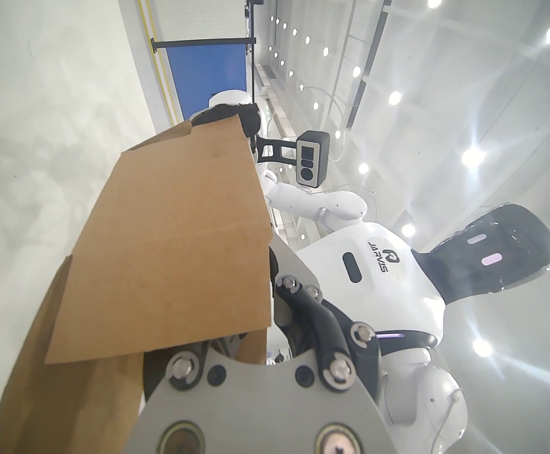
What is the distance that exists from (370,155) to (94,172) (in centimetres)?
603.9

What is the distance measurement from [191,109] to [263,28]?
5491 millimetres

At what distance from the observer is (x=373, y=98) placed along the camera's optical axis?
15.337 feet

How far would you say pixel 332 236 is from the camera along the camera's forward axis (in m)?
0.505

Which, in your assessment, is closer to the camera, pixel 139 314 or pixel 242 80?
pixel 139 314

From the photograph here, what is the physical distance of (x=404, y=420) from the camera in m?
0.311

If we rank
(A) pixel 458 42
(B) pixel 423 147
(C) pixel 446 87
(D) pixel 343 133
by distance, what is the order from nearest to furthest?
(A) pixel 458 42
(C) pixel 446 87
(B) pixel 423 147
(D) pixel 343 133

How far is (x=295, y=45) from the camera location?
6.154 meters

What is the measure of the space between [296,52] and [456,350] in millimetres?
8688

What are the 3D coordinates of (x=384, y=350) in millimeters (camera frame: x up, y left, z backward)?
(-227, -233, -380)

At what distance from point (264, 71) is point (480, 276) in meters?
8.893

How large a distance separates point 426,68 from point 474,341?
4973 millimetres

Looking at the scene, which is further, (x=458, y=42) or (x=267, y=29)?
(x=267, y=29)

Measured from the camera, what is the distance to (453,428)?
270mm

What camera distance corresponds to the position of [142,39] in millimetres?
2011

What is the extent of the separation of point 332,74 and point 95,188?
694.9 centimetres

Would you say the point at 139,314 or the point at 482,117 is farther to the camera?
the point at 482,117

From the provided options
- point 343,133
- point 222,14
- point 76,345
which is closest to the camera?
point 76,345

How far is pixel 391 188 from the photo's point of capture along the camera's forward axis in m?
4.640

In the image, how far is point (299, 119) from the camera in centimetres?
703.5

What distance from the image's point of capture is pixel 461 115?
335.5cm

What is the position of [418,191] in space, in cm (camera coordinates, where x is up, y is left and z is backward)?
(84.7, -333.1, -428.3)

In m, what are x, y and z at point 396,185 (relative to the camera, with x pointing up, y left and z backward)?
(1.047, -3.042, -4.591)
